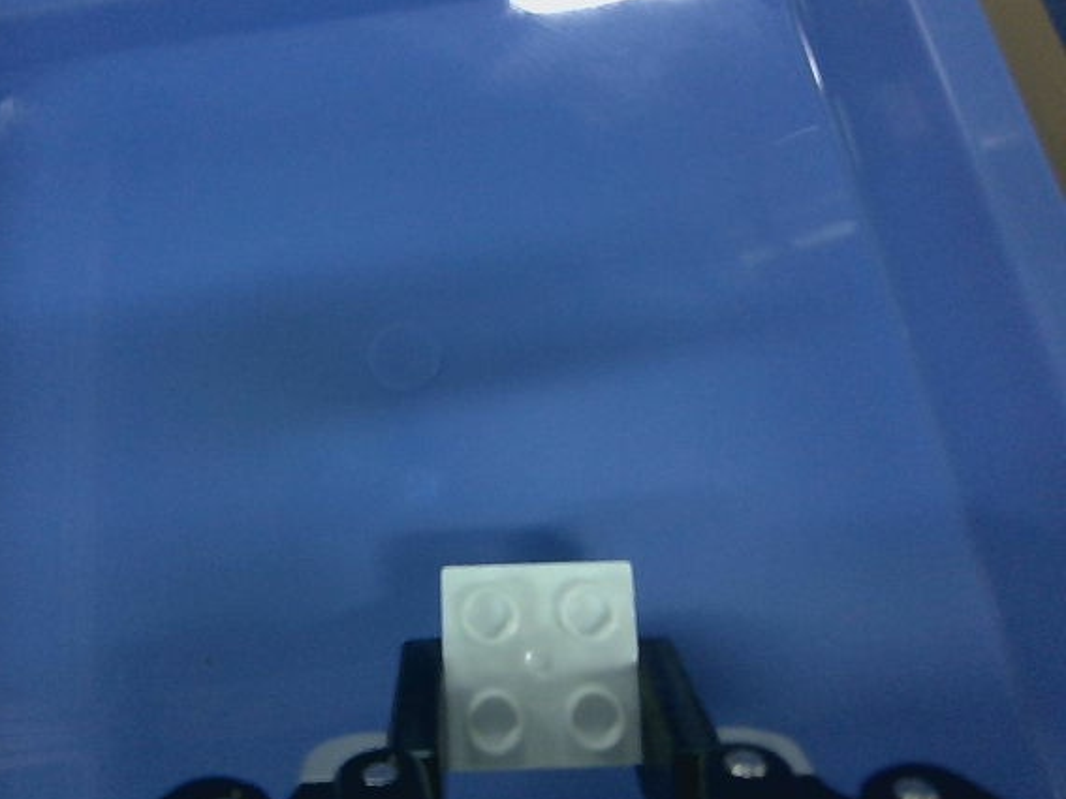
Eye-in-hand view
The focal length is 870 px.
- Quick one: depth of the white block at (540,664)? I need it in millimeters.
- 140 millimeters.
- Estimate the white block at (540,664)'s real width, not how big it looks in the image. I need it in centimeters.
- 3.1 centimeters.
